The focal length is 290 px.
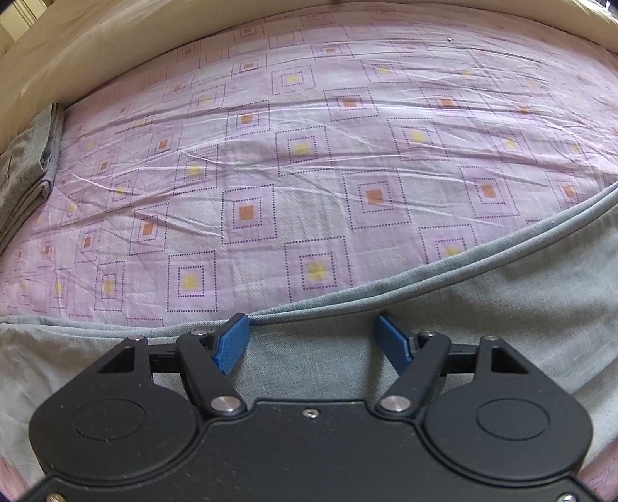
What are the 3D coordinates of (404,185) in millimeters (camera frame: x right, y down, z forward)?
(58, -40, 169)

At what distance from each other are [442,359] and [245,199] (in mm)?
148

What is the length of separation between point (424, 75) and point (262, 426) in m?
0.262

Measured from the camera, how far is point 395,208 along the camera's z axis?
6.52 inches

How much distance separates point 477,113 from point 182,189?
235mm

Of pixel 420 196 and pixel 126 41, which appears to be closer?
pixel 420 196

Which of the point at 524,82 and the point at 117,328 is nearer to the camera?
the point at 117,328

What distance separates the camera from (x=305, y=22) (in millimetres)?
246

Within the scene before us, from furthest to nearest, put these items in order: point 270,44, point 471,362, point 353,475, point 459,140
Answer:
point 270,44
point 459,140
point 471,362
point 353,475

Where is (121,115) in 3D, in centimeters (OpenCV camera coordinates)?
(-21.7, -15.4, 24.7)

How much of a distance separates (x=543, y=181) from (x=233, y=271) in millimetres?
228

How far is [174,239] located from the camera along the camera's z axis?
0.593ft

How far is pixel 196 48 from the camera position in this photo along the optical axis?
263 millimetres

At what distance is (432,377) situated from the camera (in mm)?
70

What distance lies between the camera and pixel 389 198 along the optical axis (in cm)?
16.8

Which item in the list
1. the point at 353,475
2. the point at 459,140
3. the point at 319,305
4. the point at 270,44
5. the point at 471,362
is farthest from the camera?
the point at 270,44

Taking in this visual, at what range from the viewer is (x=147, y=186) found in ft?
0.659

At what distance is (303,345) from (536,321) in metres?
0.137

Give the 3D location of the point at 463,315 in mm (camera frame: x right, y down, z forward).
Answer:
(83, 35, 138)

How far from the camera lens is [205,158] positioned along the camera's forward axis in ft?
0.651

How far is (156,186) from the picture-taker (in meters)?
0.199

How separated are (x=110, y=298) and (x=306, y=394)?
0.159 metres

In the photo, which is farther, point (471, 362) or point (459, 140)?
point (459, 140)
